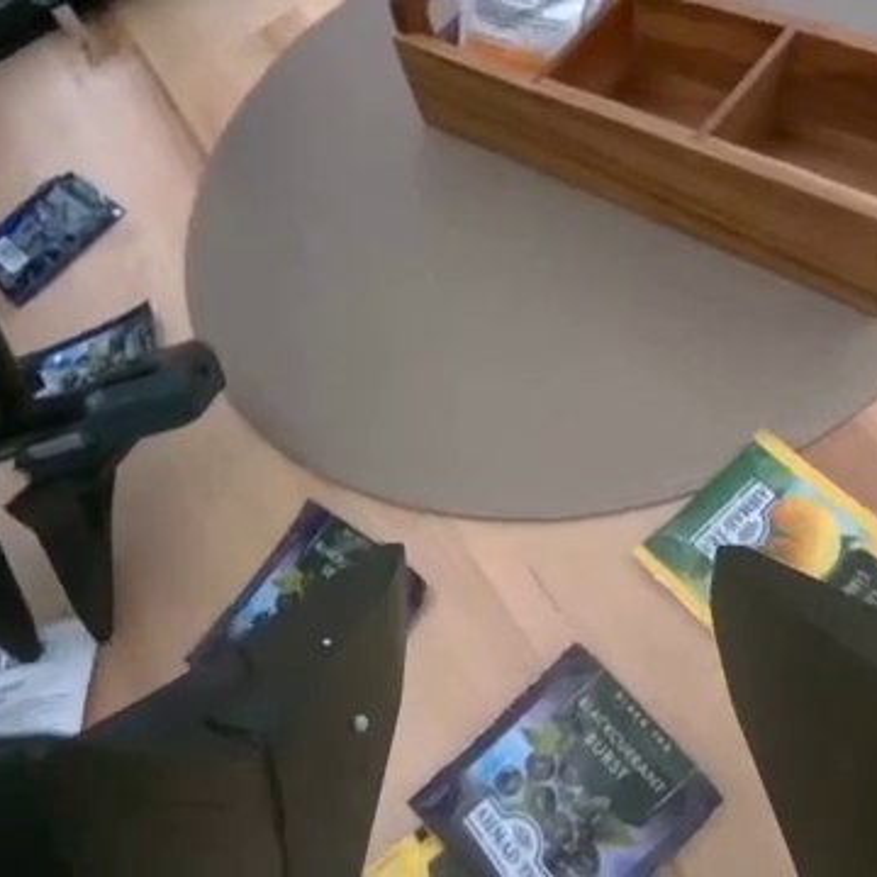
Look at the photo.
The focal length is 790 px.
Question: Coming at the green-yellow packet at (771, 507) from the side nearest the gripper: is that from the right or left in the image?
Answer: left

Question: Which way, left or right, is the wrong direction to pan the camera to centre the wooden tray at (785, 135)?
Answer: left

